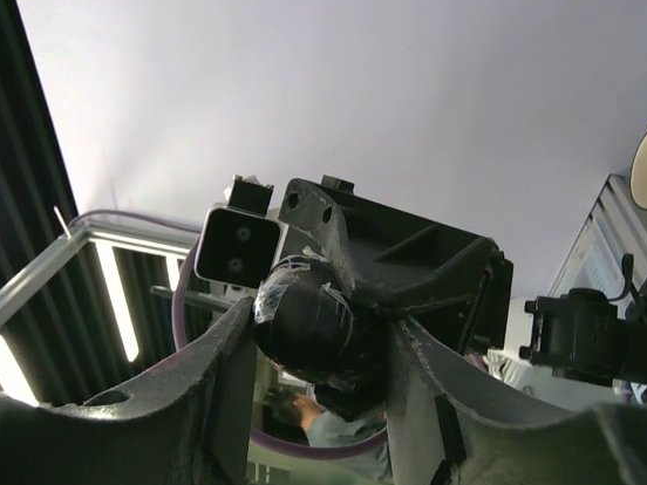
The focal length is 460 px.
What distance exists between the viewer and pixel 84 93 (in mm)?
751

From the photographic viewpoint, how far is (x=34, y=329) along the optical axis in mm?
2407

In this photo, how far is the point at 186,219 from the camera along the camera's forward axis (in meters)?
0.882

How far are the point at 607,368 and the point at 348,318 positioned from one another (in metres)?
0.407

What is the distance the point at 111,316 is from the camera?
306.0cm

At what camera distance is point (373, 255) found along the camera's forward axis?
163 millimetres

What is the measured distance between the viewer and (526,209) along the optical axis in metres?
0.726

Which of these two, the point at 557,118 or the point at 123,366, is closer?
the point at 557,118

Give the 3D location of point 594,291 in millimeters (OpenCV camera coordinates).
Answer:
(274, 49, 452)

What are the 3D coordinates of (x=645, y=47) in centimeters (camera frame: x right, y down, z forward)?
(39.8, -24.2, 55.3)

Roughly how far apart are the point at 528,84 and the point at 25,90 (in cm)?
196.2

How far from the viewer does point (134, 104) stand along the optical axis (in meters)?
0.745

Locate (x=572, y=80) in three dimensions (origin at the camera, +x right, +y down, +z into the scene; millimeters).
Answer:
(329, -214, 593)

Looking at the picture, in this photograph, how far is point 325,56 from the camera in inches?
25.17

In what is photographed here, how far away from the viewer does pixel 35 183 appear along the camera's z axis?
7.004ft

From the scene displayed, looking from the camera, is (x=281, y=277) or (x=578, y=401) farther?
(x=578, y=401)

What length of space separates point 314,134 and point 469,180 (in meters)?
0.253

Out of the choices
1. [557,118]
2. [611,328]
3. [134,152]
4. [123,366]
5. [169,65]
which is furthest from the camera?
[123,366]

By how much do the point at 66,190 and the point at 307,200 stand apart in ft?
7.497

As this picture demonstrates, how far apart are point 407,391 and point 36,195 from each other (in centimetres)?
249.0

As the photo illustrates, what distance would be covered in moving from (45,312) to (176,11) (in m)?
2.317

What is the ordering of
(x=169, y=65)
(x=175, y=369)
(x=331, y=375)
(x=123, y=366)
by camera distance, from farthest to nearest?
1. (x=123, y=366)
2. (x=169, y=65)
3. (x=331, y=375)
4. (x=175, y=369)

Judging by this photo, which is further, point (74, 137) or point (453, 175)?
point (74, 137)
